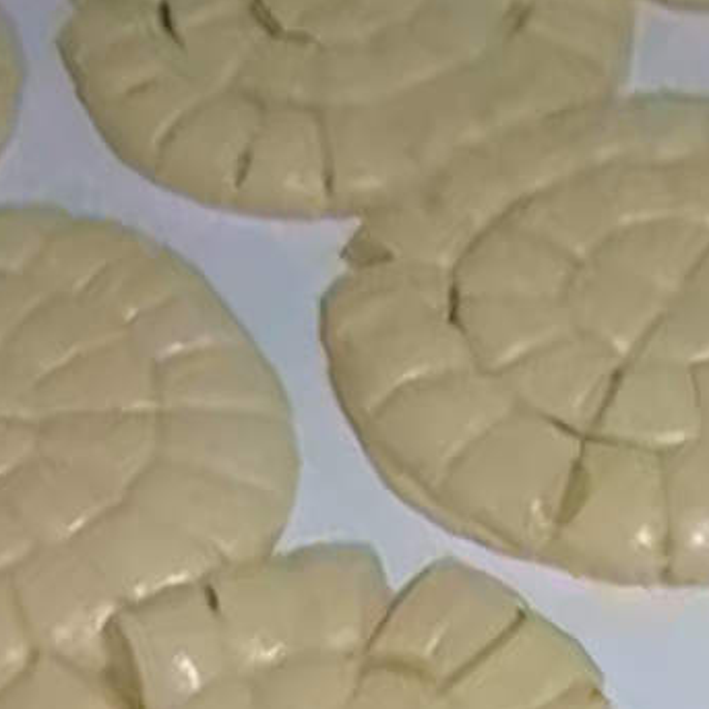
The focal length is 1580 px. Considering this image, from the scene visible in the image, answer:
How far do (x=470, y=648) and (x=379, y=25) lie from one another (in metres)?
0.39

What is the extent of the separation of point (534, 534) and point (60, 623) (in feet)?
0.70

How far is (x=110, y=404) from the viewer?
28.91 inches

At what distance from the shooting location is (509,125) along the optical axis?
0.86 meters

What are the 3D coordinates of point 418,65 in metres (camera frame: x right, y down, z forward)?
(0.035, -0.158, 0.886)

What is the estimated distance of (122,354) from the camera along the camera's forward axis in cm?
75.1

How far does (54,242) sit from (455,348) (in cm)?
20.9

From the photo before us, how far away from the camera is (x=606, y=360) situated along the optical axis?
758 mm

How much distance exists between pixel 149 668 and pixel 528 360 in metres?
0.24

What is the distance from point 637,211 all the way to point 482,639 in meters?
0.26

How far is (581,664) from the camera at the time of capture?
0.66 metres

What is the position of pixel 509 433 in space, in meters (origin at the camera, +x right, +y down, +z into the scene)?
(0.071, 0.036, 0.731)

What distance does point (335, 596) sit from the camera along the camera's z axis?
2.227 feet

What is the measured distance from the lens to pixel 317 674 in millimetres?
654

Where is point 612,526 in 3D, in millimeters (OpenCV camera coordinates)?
(115, 77, 708)

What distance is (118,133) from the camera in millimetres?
846

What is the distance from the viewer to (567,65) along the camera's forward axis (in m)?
0.89
